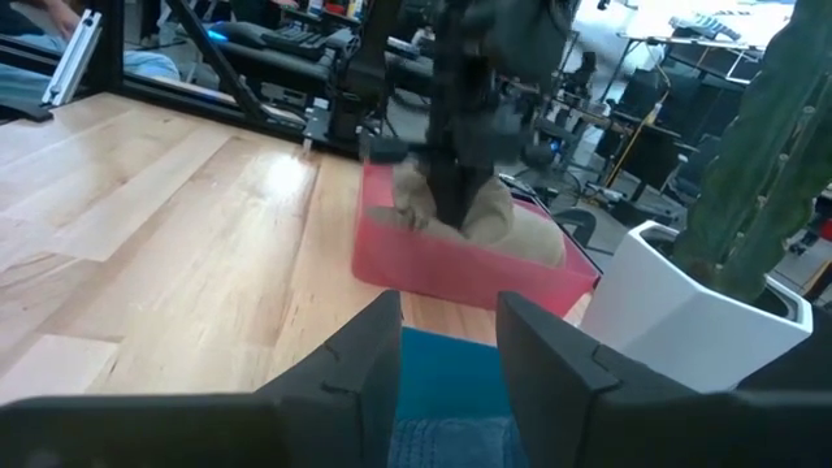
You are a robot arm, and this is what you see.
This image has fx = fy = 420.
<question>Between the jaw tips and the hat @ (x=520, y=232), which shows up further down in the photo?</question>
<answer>the jaw tips</answer>
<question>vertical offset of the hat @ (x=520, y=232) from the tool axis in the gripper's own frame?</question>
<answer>9.8 cm down</answer>
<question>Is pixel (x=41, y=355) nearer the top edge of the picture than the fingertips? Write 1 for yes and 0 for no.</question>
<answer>0</answer>
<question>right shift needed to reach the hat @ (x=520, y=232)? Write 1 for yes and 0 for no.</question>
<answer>1</answer>
